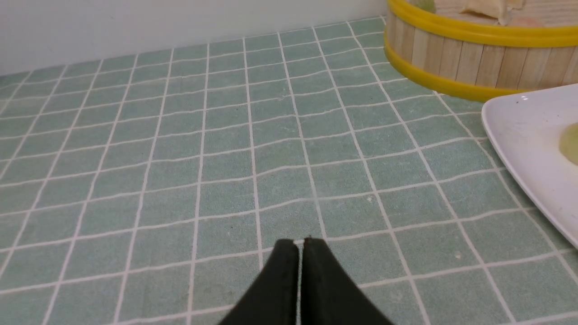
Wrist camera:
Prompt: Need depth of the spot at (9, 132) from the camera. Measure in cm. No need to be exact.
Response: About 44 centimetres.

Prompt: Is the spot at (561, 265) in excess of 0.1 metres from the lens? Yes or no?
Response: Yes.

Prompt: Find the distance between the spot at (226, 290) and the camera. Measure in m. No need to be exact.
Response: About 0.27 metres.

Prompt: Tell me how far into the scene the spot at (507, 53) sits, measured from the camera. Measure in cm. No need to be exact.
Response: About 36 centimetres.

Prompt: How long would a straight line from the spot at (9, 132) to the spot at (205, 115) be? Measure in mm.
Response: About 214 millimetres.

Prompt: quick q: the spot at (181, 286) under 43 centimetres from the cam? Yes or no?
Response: Yes.

